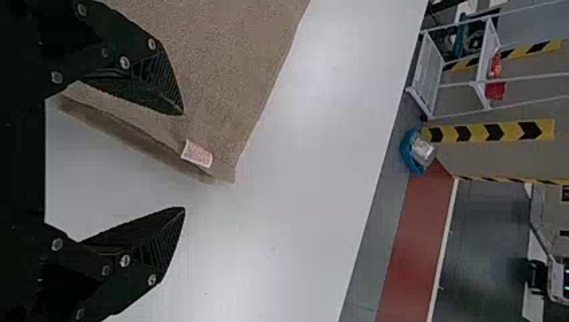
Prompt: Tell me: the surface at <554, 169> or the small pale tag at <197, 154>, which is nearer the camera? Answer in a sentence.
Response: Weighing the surface at <554, 169> against the small pale tag at <197, 154> for camera distance, the nearer is the small pale tag at <197, 154>.

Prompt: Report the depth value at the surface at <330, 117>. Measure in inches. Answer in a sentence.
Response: The distance between the lens and the surface at <330, 117> is 15.5in.

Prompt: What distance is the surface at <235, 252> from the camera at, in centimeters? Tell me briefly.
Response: The surface at <235, 252> lies at roughly 29.8cm from the camera.

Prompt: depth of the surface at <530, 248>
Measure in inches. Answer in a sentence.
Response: The range from the camera to the surface at <530, 248> is 207.8in.

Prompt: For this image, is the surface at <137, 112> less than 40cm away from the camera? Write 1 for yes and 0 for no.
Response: 1

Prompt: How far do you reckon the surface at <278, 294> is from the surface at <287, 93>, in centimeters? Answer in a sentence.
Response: The surface at <287, 93> lies at a distance from the surface at <278, 294> of about 23.4cm.

